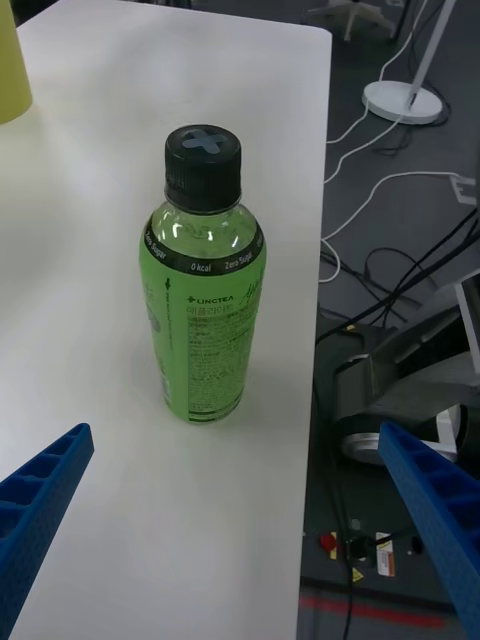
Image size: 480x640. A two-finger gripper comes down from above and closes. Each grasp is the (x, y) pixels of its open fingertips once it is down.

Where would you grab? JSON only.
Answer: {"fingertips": [[114, 204], [284, 236]]}

